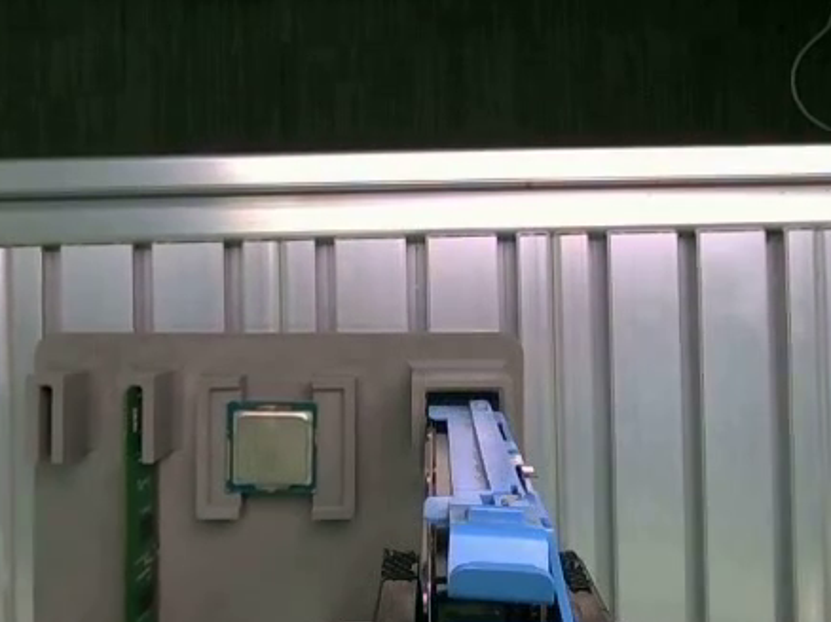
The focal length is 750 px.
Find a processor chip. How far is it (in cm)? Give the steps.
Pixel: (274, 448)
Endpoints: (272, 402), (272, 493)
Size in pixels = 493 - 402 = 91 px
Physical size ≈ 3.7 cm
Depth = focal length · physical size / size in pixels = 750 · 3.7 / 91 = 30.5 cm
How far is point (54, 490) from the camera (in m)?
0.314
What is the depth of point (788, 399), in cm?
33.1
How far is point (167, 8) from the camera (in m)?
1.120
